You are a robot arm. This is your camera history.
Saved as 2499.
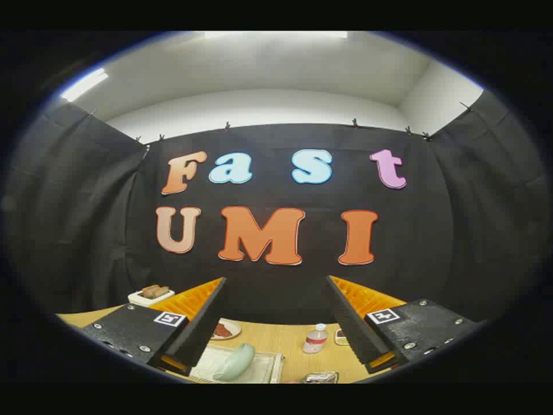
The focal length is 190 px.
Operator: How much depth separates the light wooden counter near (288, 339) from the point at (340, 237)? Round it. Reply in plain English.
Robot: The point at (340, 237) is 20 centimetres farther back.
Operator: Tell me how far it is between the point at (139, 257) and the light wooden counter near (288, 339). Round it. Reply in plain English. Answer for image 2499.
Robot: About 88 centimetres, straight-line.
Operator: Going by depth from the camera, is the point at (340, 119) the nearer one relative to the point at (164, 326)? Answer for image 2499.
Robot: No.
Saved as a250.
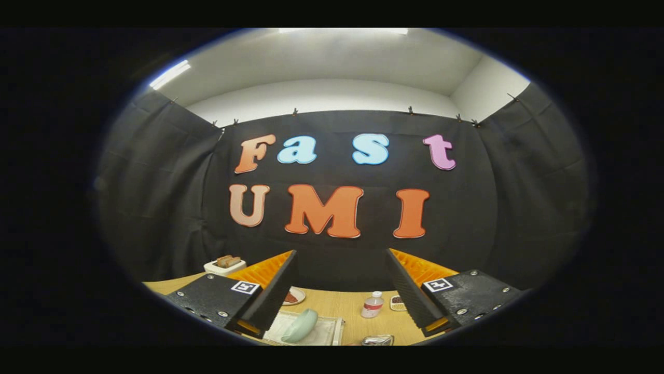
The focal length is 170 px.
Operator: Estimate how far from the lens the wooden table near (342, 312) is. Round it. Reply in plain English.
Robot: I'd say 52 centimetres.
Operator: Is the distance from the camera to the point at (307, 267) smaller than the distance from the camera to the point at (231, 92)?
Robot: Yes.
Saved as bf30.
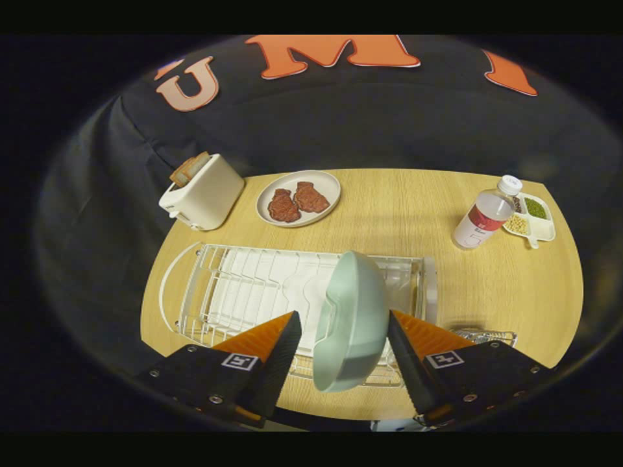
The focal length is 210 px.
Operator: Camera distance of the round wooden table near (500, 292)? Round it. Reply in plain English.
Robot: 24 centimetres or so.
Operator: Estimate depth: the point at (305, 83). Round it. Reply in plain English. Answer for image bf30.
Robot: Close to 37 centimetres.
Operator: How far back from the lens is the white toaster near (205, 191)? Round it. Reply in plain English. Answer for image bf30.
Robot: 43 centimetres or so.
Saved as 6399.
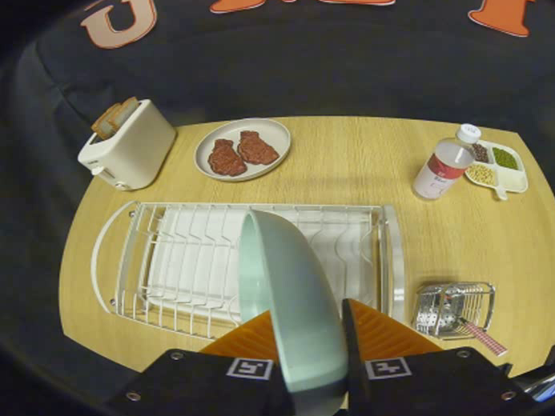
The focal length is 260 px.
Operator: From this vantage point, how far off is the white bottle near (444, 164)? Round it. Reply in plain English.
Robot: Maybe 29 centimetres.
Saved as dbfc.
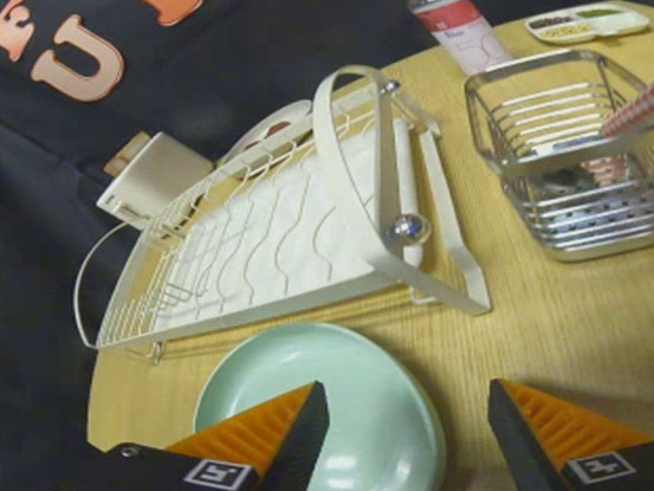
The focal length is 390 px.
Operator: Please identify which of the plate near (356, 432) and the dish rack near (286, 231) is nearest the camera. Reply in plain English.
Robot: The plate, by the look of it.
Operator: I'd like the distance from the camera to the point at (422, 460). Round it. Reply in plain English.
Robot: About 17 centimetres from the camera.
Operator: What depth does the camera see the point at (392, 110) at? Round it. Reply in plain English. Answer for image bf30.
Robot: The camera is 38 centimetres from the point at (392, 110).
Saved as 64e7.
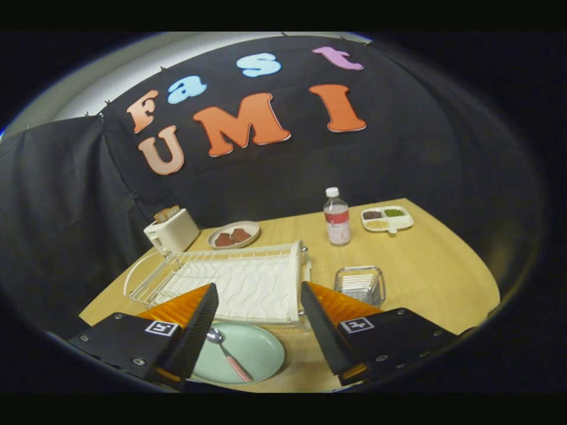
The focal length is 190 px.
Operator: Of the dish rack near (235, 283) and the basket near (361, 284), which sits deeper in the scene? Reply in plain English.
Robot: The dish rack lies farther out.
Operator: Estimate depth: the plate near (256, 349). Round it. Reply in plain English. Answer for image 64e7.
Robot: Maybe 24 centimetres.
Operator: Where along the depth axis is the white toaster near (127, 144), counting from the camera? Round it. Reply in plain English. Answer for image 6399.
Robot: About 42 centimetres.
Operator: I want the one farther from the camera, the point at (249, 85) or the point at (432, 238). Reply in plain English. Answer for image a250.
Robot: I think the point at (249, 85).
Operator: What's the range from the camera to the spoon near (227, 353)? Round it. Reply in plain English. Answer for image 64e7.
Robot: I'd say 23 centimetres.
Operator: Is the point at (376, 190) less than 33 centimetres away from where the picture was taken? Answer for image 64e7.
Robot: No.
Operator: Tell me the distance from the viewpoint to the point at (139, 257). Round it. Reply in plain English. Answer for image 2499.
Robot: It's 80 centimetres away.
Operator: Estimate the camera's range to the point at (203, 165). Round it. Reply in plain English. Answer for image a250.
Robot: The camera is 83 centimetres from the point at (203, 165).
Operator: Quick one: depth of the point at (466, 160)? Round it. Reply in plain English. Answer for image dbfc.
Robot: Somewhere near 30 centimetres.
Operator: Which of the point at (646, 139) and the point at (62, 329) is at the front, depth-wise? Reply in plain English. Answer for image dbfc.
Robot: the point at (646, 139)
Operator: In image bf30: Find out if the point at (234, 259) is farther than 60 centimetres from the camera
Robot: No.
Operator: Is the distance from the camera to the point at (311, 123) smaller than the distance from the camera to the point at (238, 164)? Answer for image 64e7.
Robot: Yes.
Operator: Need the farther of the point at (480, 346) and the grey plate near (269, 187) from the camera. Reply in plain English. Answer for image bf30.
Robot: The grey plate near (269, 187) sits farther back.
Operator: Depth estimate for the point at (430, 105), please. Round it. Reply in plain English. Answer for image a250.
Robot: 110 centimetres.
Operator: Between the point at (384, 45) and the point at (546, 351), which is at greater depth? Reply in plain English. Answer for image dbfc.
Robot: I'd go with the point at (384, 45).
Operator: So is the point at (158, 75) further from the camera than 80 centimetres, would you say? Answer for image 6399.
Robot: No.
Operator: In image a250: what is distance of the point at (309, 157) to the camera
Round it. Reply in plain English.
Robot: About 83 centimetres from the camera.
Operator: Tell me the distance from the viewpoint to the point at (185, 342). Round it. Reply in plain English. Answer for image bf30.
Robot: Roughly 38 centimetres from the viewpoint.
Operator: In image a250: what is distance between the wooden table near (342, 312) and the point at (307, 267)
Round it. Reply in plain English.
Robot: Somewhere around 31 centimetres.
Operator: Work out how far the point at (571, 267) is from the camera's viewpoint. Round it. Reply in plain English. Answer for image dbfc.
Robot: Estimated at 19 centimetres.
